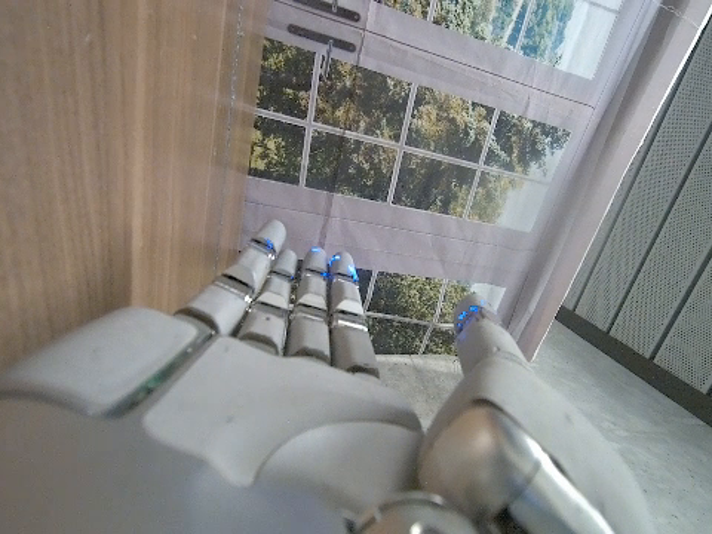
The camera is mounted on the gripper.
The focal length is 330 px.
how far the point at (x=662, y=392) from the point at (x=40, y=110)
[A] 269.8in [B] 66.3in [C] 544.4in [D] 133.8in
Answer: [B]
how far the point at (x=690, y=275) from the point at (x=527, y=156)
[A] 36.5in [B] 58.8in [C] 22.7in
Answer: [A]
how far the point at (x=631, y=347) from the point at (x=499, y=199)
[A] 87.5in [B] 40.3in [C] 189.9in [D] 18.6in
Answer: [B]
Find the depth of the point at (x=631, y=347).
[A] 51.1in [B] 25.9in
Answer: [A]
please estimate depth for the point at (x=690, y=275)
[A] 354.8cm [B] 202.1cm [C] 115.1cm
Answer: [C]
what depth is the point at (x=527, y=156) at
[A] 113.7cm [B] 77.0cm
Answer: [B]
